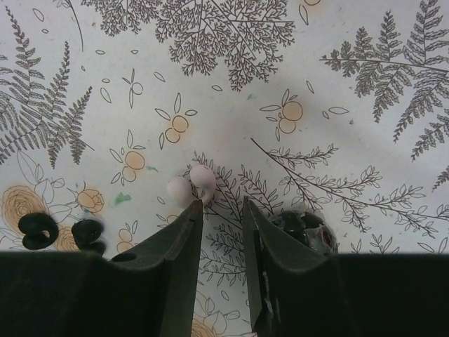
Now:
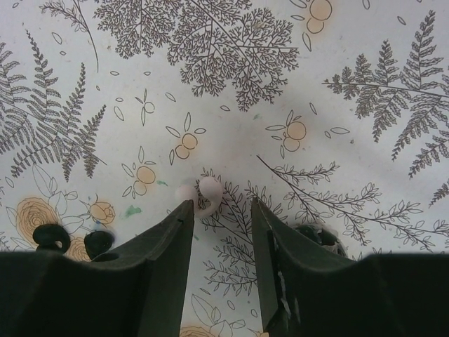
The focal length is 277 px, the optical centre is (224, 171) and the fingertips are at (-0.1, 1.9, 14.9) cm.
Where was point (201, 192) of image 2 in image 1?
[193, 179]
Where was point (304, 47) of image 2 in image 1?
[300, 20]
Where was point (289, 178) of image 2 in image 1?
[285, 162]
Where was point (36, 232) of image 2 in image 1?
[21, 221]
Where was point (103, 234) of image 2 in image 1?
[91, 223]
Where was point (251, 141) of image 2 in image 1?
[245, 123]
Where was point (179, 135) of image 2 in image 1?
[169, 117]
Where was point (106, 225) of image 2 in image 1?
[95, 214]
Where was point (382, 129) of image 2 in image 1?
[383, 108]
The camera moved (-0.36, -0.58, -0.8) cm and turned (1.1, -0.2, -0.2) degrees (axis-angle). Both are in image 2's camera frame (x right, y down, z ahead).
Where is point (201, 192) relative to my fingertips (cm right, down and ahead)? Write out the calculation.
Same point in image 1: (193, 179)
Lens distortion: small
With the camera's turn undone = (193, 179) rotated by (-1.1, 0.2, 0.2) degrees = (194, 184)
Parallax in y = 184 − 192 = -8 px, too small to triangulate
Estimated depth ≈ 16.4 cm
Right of the camera = (x − centre x) × depth / focal length = (201 − 224) × 16.4 / 277 = -1.4 cm
Down from the camera = (y − centre y) × depth / focal length = (192 − 171) × 16.4 / 277 = 1.2 cm
Offset = (right, down, depth) − fingertips = (-1.4, 1.2, 16.4) − (-0.1, 1.9, 14.9) = (-1.3, -0.7, 1.5) cm
If I closed now, would that point be between the fingertips? maybe
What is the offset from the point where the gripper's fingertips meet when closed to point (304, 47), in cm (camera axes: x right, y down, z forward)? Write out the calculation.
Same point in image 1: (300, 20)
Lens distortion: small
With the camera's turn undone = (300, 20) rotated by (-1.1, 0.2, 0.2) degrees = (301, 27)
Parallax in y = 27 − 47 = -20 px
Pixels from centre = 27 − 171 = -144 px
Depth = (focal length × move down − pixels from centre × move ahead) / parallax = (277 × (-0.58) − (-144) × (-0.8)) / (-20) = (-160.66 − 115.2) / (-20) = -275.86 / (-20) = 13.8 cm
Right of the camera = (x − centre x) × depth / focal length = (304 − 224) × 13.8 / 277 = 4.0 cm
Down from the camera = (y − centre y) × depth / focal length = (47 − 171) × 13.8 / 277 = -6.2 cm
Offset = (right, down, depth) − fingertips = (4.0, -6.2, 13.8) − (-0.1, 1.9, 14.9) = (4.1, -8.1, -1.1) cm
If I closed now, would that point be between the fingertips? no
